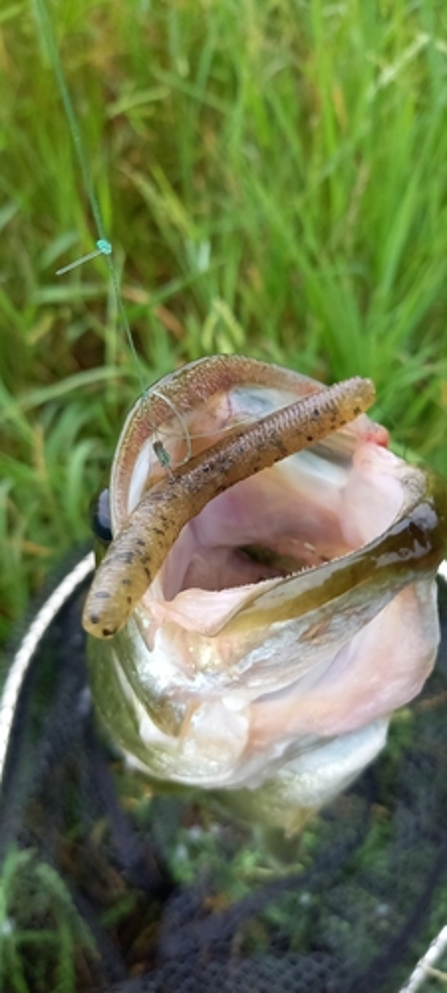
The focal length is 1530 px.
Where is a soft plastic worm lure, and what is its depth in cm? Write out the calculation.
Location: (203, 489)
Opposite edges: (84, 610), (358, 378)
Size in pixels = √((358 - 84)² + (610 - 378)²) = 359 px
True size ≈ 9.5 cm
Distance from the camera = focal length · true size / size in pixels = 1530 · 9.5 / 359 = 40.5 cm
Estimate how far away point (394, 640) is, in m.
0.42
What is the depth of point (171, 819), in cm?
53.3
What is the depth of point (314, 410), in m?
0.41
